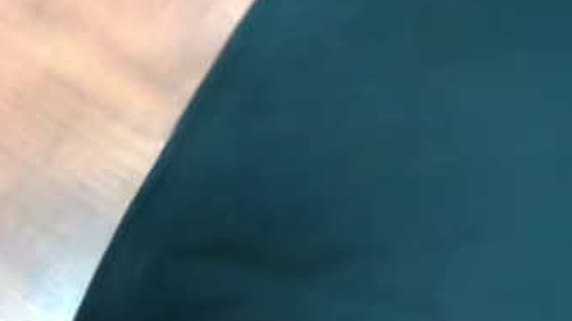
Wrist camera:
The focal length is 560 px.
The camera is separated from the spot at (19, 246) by 28.3 cm.
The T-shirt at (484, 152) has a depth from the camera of 27.9 cm.
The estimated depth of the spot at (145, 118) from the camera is 28.0 cm.
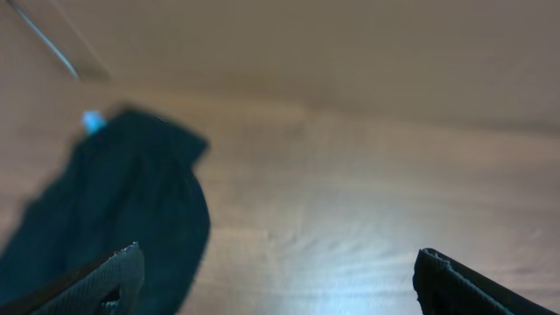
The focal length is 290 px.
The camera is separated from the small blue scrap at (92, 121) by 49.0 cm.
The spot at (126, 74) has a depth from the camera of 53.5 cm.
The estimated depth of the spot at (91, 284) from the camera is 7.0 cm.
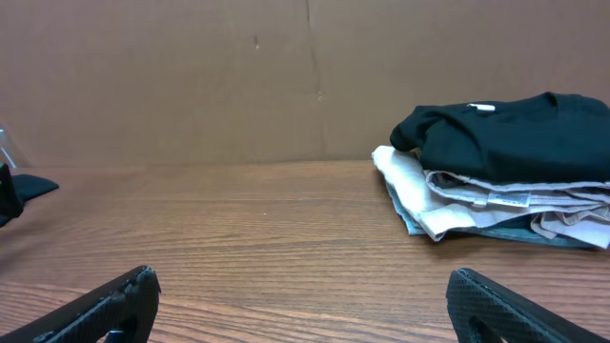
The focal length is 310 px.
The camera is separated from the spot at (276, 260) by 38.5 cm.
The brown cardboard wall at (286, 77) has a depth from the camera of 57.9 cm.
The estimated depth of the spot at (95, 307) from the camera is 6.8 cm.
